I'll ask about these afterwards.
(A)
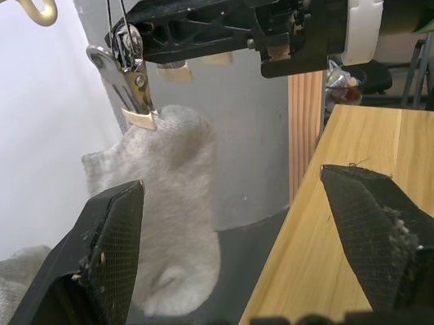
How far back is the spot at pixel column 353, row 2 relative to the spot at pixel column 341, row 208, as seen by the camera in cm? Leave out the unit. 2.8
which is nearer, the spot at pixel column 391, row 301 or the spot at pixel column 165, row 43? spot at pixel column 391, row 301
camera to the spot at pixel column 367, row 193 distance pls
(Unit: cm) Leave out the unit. 7.9
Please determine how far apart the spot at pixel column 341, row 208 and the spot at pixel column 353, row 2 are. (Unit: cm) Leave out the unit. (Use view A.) 8.1
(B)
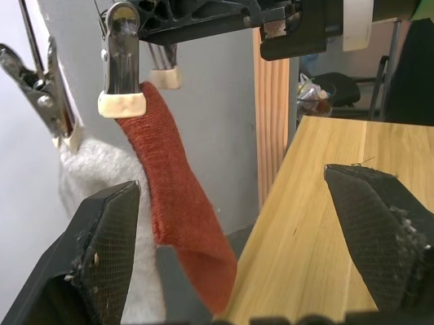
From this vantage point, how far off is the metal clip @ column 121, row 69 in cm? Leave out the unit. 13.9
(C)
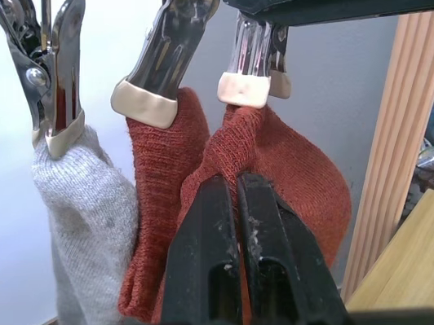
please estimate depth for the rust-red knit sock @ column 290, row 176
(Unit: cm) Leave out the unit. 12.2
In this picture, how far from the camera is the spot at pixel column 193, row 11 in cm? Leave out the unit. 10.9
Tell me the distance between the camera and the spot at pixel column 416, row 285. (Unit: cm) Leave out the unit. 35.3
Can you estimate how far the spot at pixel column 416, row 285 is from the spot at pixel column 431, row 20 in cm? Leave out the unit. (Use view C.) 27.9
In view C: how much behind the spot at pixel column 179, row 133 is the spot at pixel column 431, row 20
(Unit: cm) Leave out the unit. 20.8
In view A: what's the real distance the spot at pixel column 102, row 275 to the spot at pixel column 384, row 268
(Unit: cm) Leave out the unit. 6.2
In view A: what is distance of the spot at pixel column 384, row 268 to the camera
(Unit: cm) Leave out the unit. 7.3
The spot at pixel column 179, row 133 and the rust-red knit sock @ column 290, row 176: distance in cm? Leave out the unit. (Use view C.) 4.5
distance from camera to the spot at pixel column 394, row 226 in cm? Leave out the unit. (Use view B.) 7.0
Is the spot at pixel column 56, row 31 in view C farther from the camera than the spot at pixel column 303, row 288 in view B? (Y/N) N
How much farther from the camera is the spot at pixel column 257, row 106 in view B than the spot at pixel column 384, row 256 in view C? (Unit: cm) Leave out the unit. 15.3
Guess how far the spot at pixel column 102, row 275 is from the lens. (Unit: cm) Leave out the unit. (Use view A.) 6.8
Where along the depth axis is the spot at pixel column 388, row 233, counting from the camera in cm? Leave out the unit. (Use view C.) 48.1
